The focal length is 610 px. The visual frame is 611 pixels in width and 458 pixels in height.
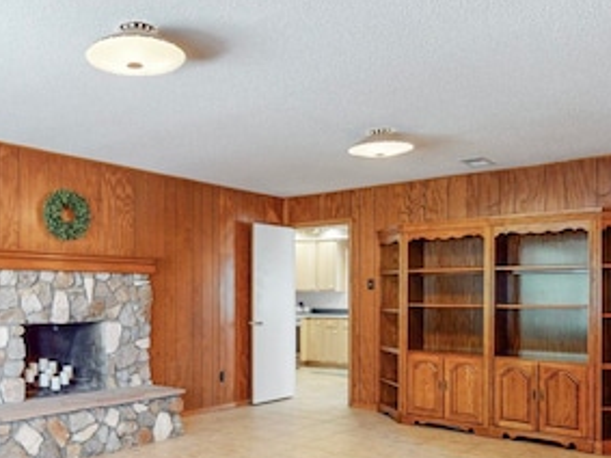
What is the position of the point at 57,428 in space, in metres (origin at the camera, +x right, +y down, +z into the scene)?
(-1.81, 1.47, 4.09)

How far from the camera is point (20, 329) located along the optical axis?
4.38m

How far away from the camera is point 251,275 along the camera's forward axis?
22.9 feet

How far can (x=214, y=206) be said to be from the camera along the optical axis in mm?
6645

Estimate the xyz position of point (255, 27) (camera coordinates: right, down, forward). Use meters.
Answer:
(-0.25, -0.90, 2.87)

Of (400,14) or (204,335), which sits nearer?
(400,14)

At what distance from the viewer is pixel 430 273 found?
6.58 meters

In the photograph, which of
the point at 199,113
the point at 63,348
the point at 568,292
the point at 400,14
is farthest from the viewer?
the point at 568,292

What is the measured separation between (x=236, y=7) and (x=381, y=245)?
4.70 metres

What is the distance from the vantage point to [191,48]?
3.05 meters

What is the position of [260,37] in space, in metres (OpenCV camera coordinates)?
(-0.24, -0.89, 2.99)

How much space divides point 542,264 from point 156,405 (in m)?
3.88

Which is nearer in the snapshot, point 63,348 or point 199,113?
point 199,113

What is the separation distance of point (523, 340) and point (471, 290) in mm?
663

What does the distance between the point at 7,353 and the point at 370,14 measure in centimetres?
342

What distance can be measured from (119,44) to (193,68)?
668 mm

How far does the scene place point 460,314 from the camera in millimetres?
6790

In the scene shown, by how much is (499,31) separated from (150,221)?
143 inches

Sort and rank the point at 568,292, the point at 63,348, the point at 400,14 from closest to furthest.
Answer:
the point at 400,14, the point at 63,348, the point at 568,292

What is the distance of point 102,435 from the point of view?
4440mm

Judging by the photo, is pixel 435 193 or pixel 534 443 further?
pixel 435 193

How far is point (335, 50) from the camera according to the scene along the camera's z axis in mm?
3236

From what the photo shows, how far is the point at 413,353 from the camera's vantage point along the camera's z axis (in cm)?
633
